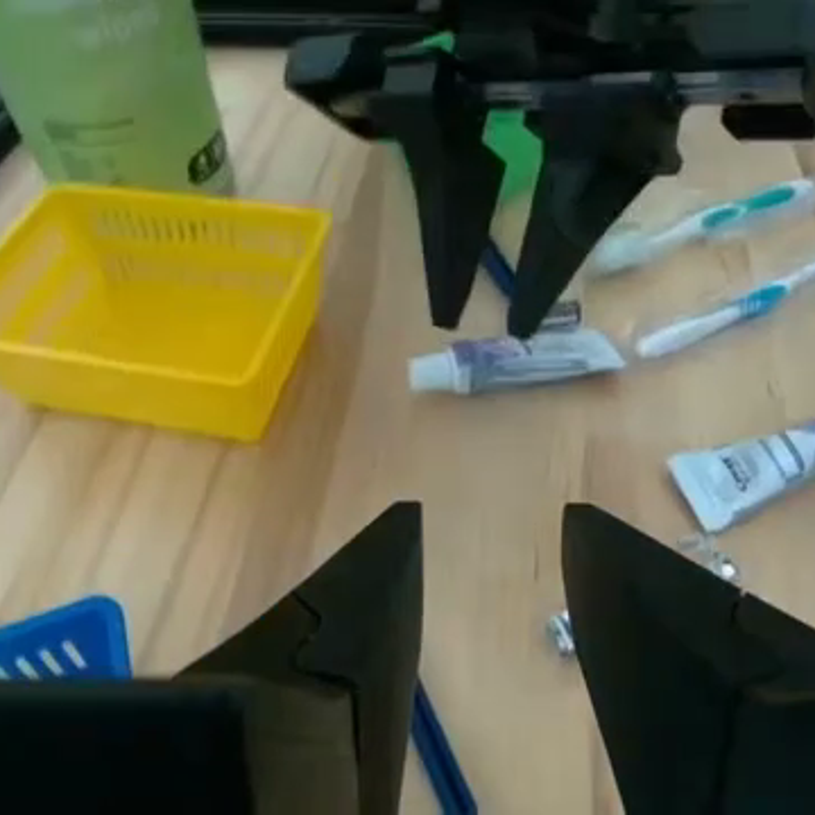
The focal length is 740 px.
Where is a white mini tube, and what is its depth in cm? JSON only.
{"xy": [481, 365], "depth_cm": 33.4}
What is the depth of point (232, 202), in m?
0.37
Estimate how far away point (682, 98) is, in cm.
21.5
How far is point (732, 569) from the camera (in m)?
0.29
